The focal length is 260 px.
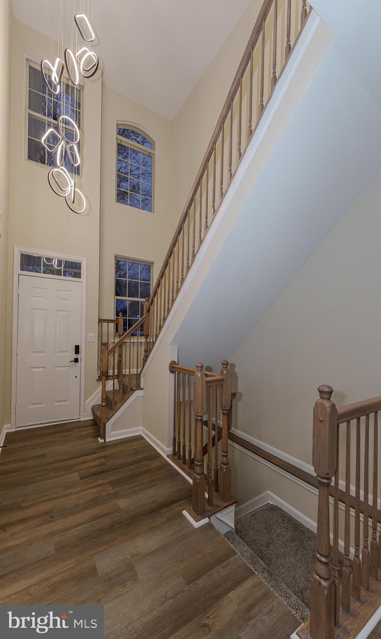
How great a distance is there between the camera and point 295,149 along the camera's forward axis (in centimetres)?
184

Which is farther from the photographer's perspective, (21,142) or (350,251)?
(21,142)

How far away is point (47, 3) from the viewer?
369 centimetres

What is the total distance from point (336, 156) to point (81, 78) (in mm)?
4792

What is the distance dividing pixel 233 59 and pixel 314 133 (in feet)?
11.8

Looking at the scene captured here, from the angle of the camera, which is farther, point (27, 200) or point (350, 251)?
point (27, 200)

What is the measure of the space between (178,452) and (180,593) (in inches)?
56.4

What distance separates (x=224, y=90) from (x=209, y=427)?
200 inches

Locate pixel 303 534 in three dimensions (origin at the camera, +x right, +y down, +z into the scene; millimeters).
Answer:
(1096, 2089, 2535)

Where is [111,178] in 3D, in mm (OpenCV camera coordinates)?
(-1466, -2603, 4812)

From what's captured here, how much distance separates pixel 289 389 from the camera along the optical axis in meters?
3.00

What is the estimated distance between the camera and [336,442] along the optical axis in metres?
1.21

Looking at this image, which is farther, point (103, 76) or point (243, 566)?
point (103, 76)

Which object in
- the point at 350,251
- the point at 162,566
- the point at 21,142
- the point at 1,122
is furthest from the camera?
the point at 21,142

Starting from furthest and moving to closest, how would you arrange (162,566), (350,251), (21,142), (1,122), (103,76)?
(103,76), (21,142), (1,122), (350,251), (162,566)

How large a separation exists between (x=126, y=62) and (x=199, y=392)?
5653 millimetres

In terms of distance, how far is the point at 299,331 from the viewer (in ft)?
9.51

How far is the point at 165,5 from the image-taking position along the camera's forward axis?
12.2ft

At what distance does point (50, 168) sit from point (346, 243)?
4.30 meters

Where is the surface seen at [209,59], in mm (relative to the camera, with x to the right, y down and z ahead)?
(334, -4478, 4500)

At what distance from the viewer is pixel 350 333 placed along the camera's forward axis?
8.00ft

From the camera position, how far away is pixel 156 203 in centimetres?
551

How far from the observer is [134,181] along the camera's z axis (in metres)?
5.29
